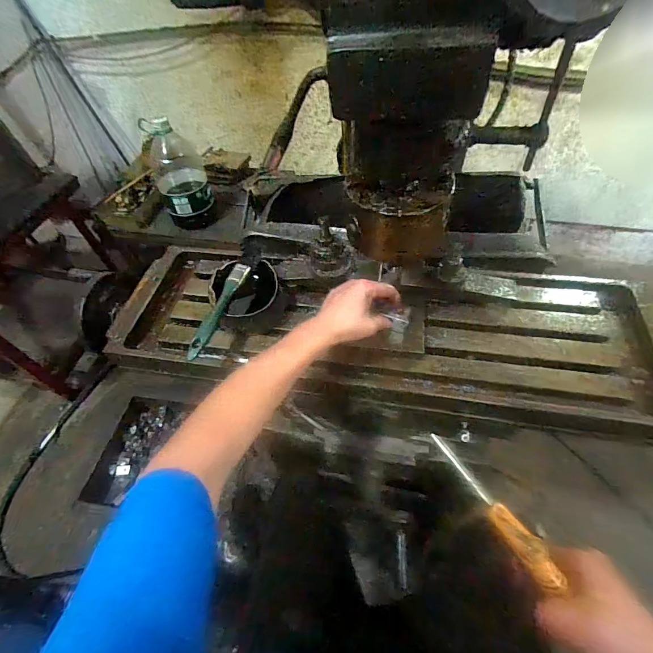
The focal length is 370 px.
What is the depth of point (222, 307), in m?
0.507
